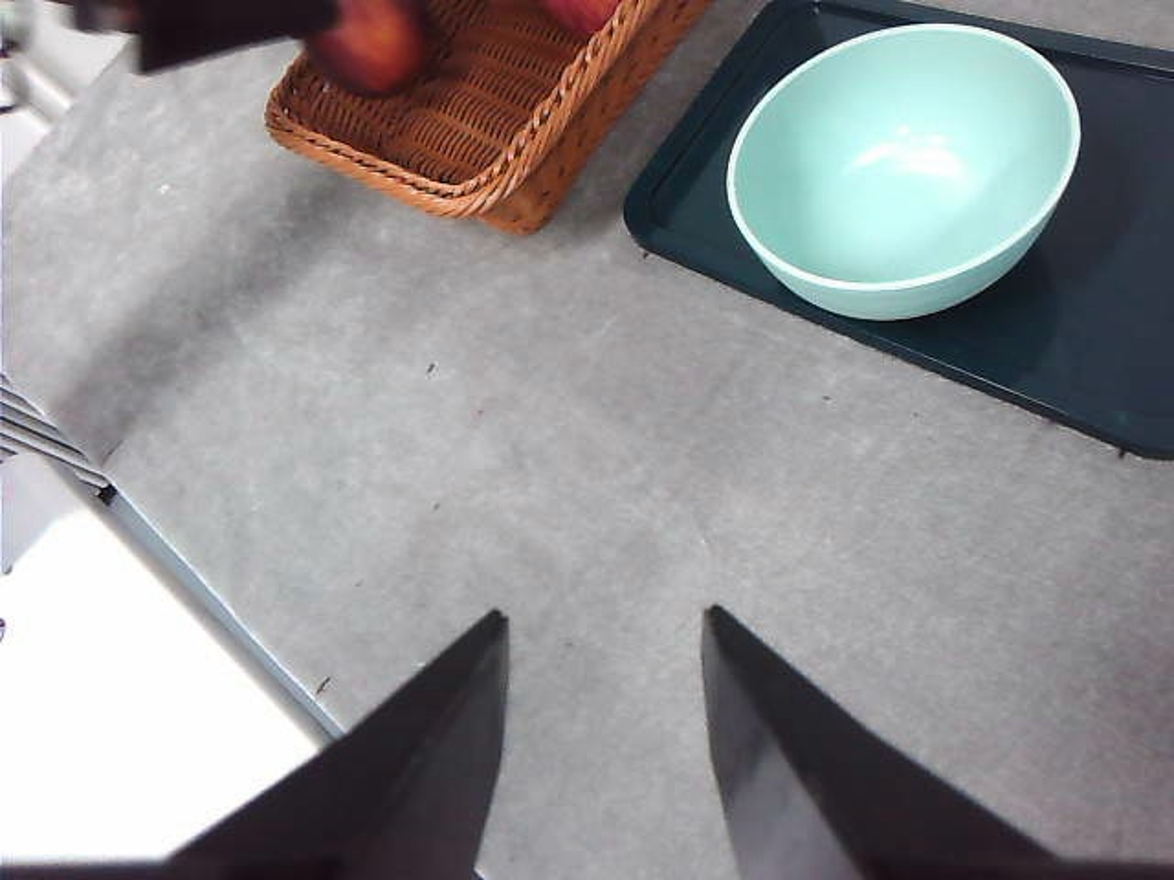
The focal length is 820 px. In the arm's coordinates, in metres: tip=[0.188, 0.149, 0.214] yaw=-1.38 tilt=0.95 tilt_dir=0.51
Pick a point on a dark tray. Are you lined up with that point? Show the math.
Dark tray: at (1101, 351)
Going straight down, the gripper lands at: (828, 786)
Gap right in the image ≈ 0.115 m
Gap up in the image ≈ 0.141 m
Image right, in the arm's axes = (cos(yaw), sin(yaw)) = (cos(-1.38), sin(-1.38)) = (0.190, -0.982)
Image up, in the arm's axes = (-sin(yaw), cos(yaw)) = (0.982, 0.190)
Move = gap right * image right + gap up * image up = 0.115 * (0.190, -0.982) + 0.141 * (0.982, 0.190) = (0.160, -0.086) m
Goal = tip + move = (0.188, 0.149) + (0.160, -0.086) = (0.348, 0.063) m
Length of the move = sqrt(0.160^2 + (-0.086)^2) = 0.182 m
Lined up (within 0.02 m)? 0.182 >= 0.02, so no
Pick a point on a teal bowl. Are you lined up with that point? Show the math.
Teal bowl: at (903, 165)
Going straight down, the gripper lands at: (828, 786)
Gap right in the image ≈ 0.064 m
Gap up in the image ≈ 0.241 m
Image right, in the arm's axes = (cos(yaw), sin(yaw)) = (cos(-1.38), sin(-1.38)) = (0.190, -0.982)
Image up, in the arm's axes = (-sin(yaw), cos(yaw)) = (0.982, 0.190)
Move = gap right * image right + gap up * image up = 0.064 * (0.190, -0.982) + 0.241 * (0.982, 0.190) = (0.249, -0.017) m
Goal = tip + move = (0.188, 0.149) + (0.249, -0.017) = (0.437, 0.132) m
Length of the move = sqrt(0.249^2 + (-0.017)^2) = 0.250 m
Lined up (within 0.02 m)? 0.250 >= 0.02, so no
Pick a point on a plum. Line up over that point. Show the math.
Plum: at (371, 41)
Going straight down, the gripper lands at: (828, 786)
Gap right in the image ≈ -0.160 m
Gap up in the image ≈ 0.329 m
Image right, in the arm's axes = (cos(yaw), sin(yaw)) = (cos(-1.38), sin(-1.38)) = (0.190, -0.982)
Image up, in the arm's axes = (-sin(yaw), cos(yaw)) = (0.982, 0.190)
Move = gap right * image right + gap up * image up = -0.160 * (0.190, -0.982) + 0.329 * (0.982, 0.190) = (0.293, 0.220) m
Goal = tip + move = (0.188, 0.149) + (0.293, 0.220) = (0.481, 0.369) m
Length of the move = sqrt(0.293^2 + 0.220^2) = 0.366 m
Lined up before the move (within 0.02 m)? 0.366 >= 0.02, so no
